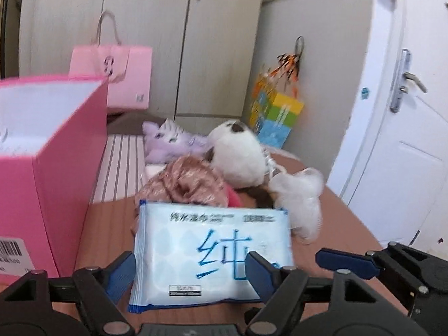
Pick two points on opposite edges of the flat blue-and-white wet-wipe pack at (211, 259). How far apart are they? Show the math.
Actual size: about 6.0 cm
Edges: (209, 303), (215, 207)
Size in the image = sqrt((215 - 209)^2 + (303 - 207)^2) = 96 px
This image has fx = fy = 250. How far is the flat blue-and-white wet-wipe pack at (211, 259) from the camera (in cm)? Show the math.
Distance from the camera = focal length * actual size / size in the image = 250 * 6.0 / 96 = 15.6 cm
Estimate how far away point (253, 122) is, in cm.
89.4
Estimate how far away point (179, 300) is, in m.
0.133
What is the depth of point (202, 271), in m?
0.141
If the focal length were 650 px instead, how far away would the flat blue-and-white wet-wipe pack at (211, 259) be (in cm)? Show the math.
Distance from the camera = focal length * actual size / size in the image = 650 * 6.0 / 96 = 40.6 cm
